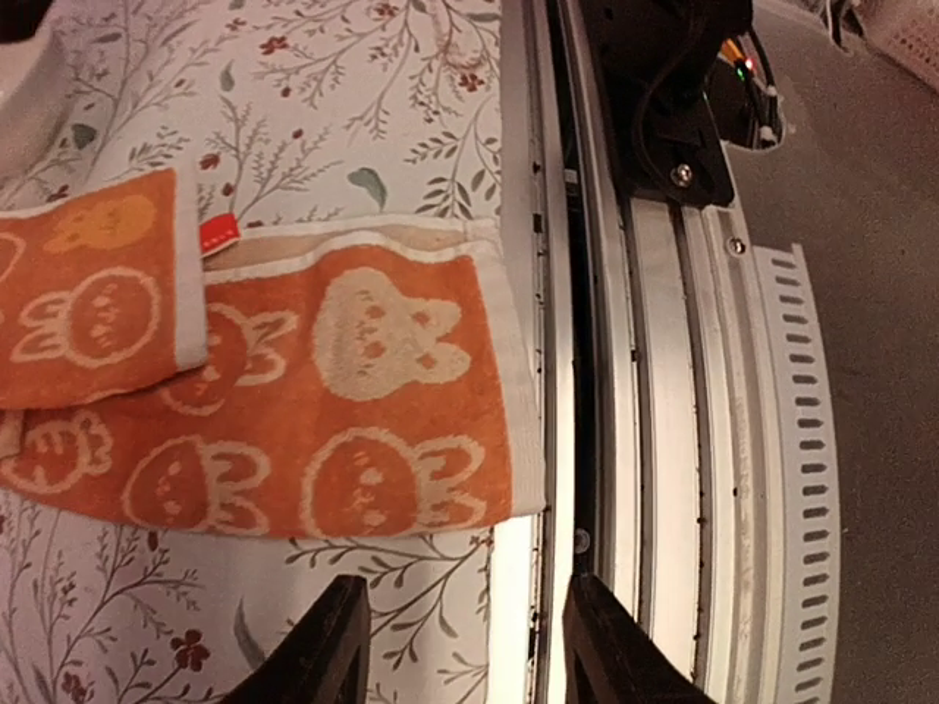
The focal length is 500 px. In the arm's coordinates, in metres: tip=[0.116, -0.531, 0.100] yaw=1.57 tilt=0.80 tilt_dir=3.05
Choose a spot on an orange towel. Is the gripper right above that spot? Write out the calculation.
Orange towel: pixel (360, 404)
Going straight down, the gripper lands at: (445, 562)
Offset right in the image ≈ -0.031 m
Offset up in the image ≈ 0.056 m
Image right, in the arm's axes = (cos(yaw), sin(yaw)) = (cos(1.57), sin(1.57)) = (0.001, 1.000)
Image up, in the arm's axes = (-sin(yaw), cos(yaw)) = (-1.000, 0.001)
Move = offset right × image right + offset up × image up = -0.031 × (0.001, 1.000) + 0.056 × (-1.000, 0.001) = (-0.056, -0.031) m
Target = tip + move = (0.116, -0.531) + (-0.056, -0.031) = (0.060, -0.562) m
Length of the move = √((-0.056)² + (-0.031)²) = 0.064 m
Lined up (within 0.02 m)? 0.064 ≥ 0.02, so no
